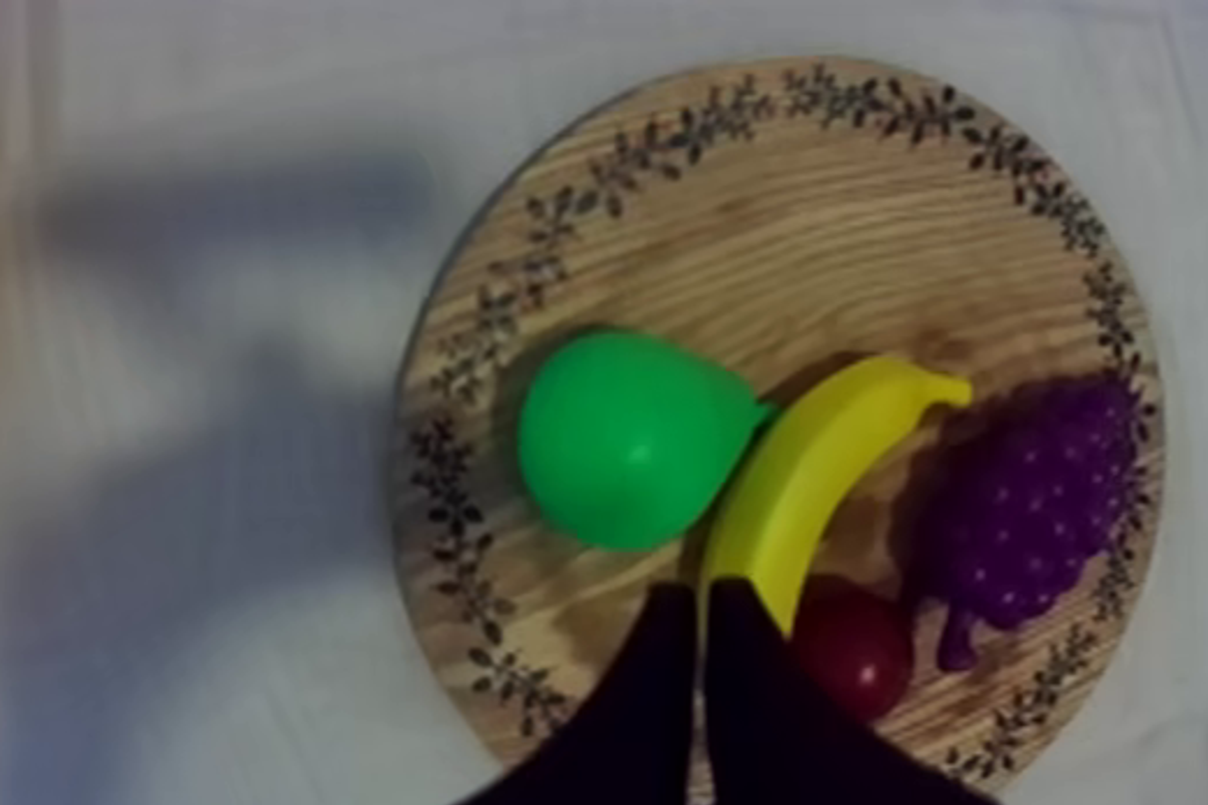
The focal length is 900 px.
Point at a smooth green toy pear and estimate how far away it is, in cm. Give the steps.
Position in the image: (643, 416)
Endpoints: (530, 387), (717, 489)
Size in the image = √((717 − 530)² + (489 − 387)²) = 213 px
Real size ≈ 6.7 cm
Distance = focal length × real size ÷ size in the image = 900 × 6.7 ÷ 213 = 28.3 cm
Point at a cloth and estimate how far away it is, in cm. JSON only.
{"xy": [214, 165], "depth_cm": 28.3}
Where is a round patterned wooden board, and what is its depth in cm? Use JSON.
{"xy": [794, 214], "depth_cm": 33.0}
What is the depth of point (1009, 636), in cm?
37.2
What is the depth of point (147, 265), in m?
0.280
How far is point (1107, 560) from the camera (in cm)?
37.8
